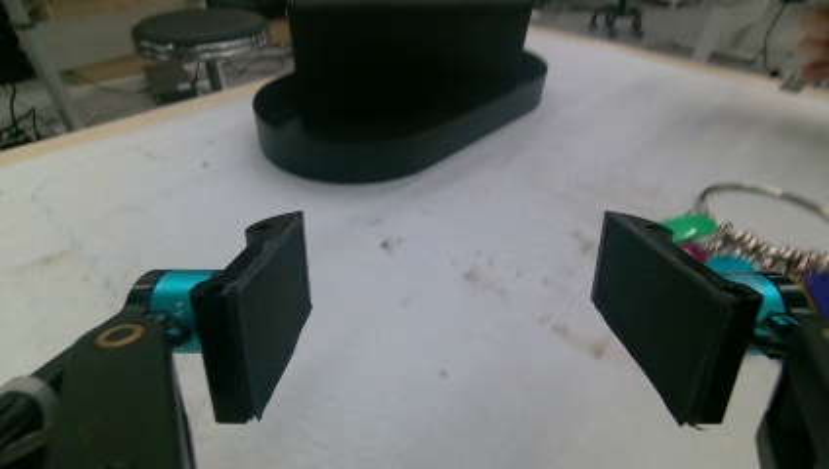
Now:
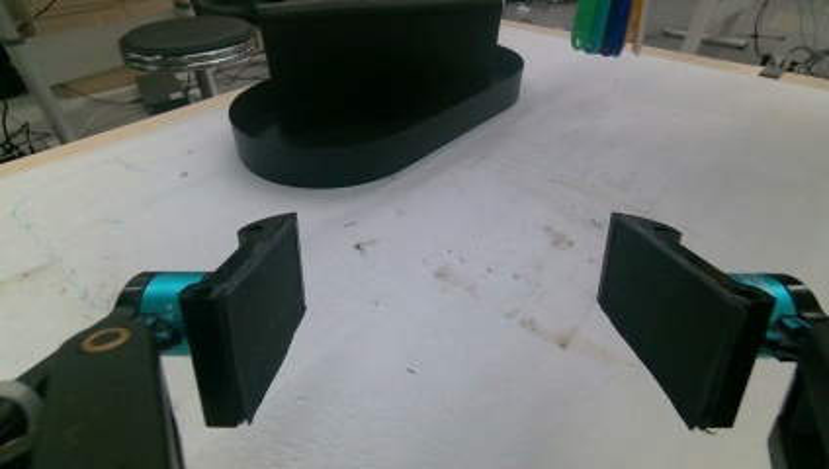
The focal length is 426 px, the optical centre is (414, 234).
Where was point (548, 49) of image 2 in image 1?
[567, 55]
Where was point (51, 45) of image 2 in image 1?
[62, 31]
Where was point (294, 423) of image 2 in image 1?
[325, 423]
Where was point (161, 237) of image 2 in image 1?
[183, 227]
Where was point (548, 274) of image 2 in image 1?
[578, 281]
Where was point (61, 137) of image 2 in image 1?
[68, 124]
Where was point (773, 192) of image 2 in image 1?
[802, 206]
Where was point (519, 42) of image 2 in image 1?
[539, 46]
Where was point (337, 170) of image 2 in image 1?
[362, 167]
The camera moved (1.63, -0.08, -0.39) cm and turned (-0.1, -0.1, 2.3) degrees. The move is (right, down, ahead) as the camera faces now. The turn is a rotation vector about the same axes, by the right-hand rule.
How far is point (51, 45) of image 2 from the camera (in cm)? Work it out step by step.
Match in image 1: (62, 31)
Lens distortion: small
Corrected for the turn = (62, 31) rotated by (0.1, 0.1, -2.3) degrees = (55, 45)
Shift in x = 55 − 51 = 4 px, too small to triangulate
Depth by eye ≈ 137.7 cm
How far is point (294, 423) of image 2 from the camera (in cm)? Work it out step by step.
Match in image 1: (325, 423)
Lens distortion: small
Corrected for the turn = (325, 423) rotated by (0.1, 0.1, -2.3) degrees = (333, 425)
Shift in x = 333 − 294 = 39 px
Pixels from centre = 333 − 414 = -81 px
Depth = (focal length × move right − pixels from centre × move ahead) ÷ shift = (426 × 1.63 − (-81) × (-0.39)) ÷ 39 = (694.38 − 31.59) ÷ 39 = 662.79 ÷ 39 = 17.0 cm
